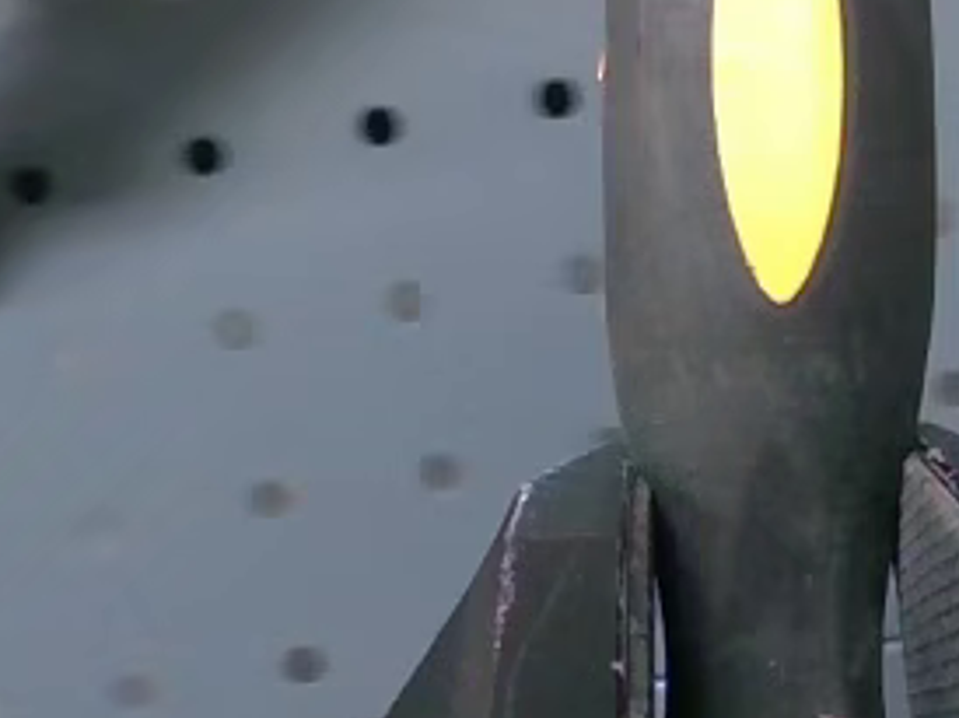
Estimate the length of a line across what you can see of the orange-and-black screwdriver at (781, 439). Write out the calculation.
True size: about 1.9 cm
Edges: (628, 439), (915, 439)
Size in pixels = 915 - 628 = 287 px
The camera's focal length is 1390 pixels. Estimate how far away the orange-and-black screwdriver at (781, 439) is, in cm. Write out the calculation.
Distance from the camera = focal length * true size / size in pixels = 1390 * 1.9 / 287 = 9.2 cm
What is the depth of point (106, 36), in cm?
20.2
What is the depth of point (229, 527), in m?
0.217
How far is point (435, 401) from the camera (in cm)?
21.6
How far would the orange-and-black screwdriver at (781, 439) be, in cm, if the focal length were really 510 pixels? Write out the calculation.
Distance from the camera = focal length * true size / size in pixels = 510 * 1.9 / 287 = 3.4 cm
